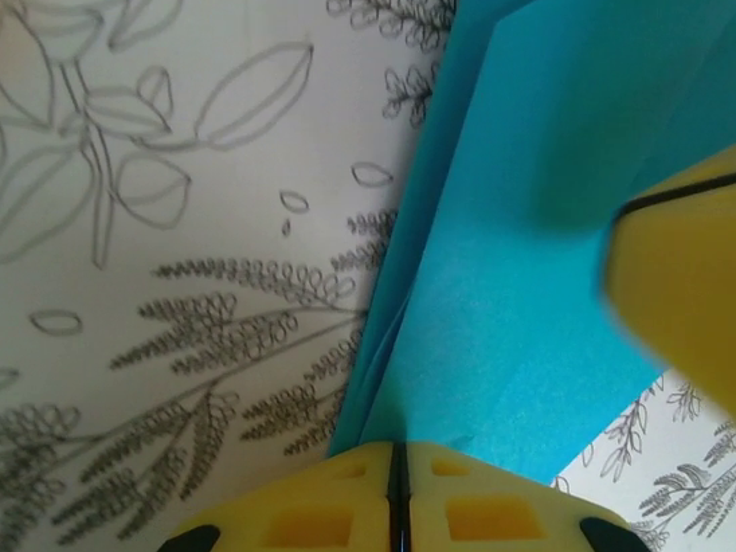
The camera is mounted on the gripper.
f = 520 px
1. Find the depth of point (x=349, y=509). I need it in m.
0.069 metres
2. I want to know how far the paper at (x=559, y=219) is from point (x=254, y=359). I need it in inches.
2.4 inches
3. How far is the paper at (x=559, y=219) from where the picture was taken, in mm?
98 millimetres
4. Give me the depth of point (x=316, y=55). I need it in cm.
7.5 centimetres
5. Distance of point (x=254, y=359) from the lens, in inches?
3.1 inches
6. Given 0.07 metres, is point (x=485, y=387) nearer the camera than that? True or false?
false
